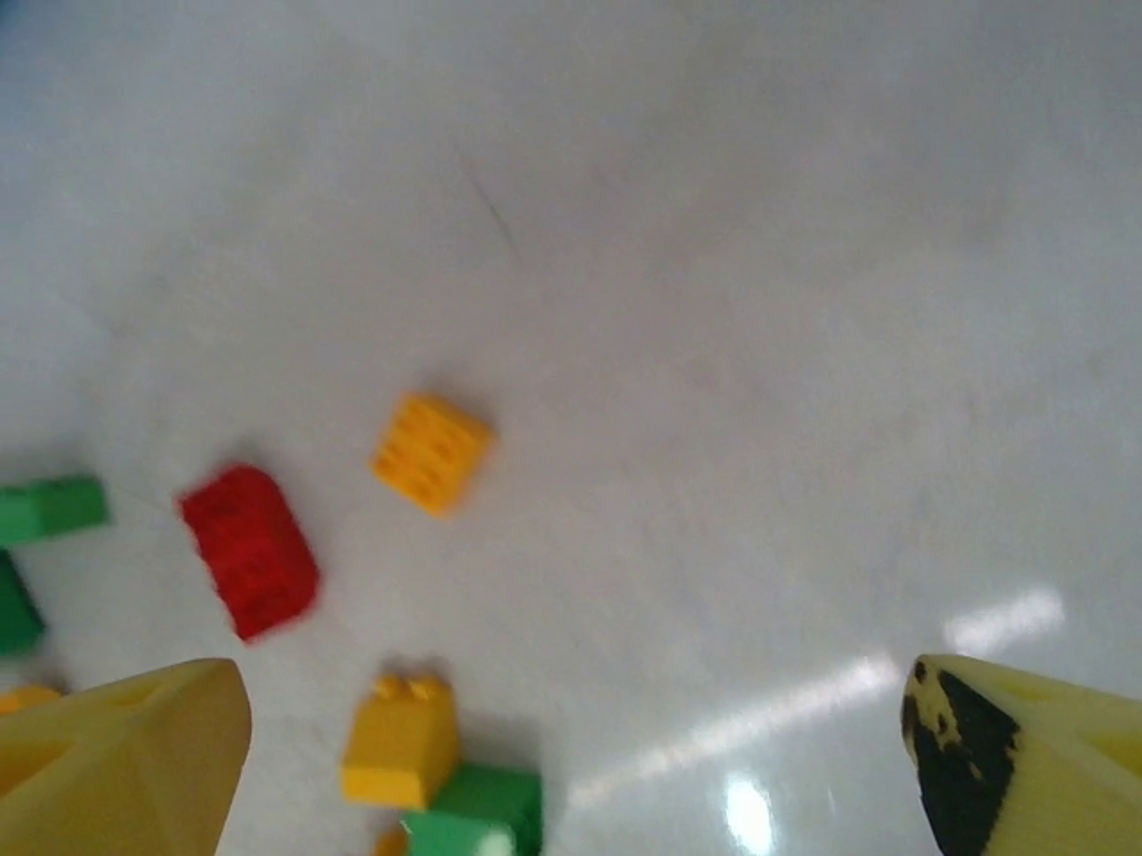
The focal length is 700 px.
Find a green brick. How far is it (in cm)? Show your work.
Pixel: (41, 509)
Opposite edges: (44, 479), (55, 535)
Size in pixels = √((55 − 44)² + (535 − 479)²) = 57 px
True size ≈ 2.4 cm
Distance = focal length × true size ÷ size in pixels = 700 × 2.4 ÷ 57 = 29.5 cm
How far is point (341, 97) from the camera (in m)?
0.26
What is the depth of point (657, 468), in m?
0.23
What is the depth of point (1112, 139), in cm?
19.2
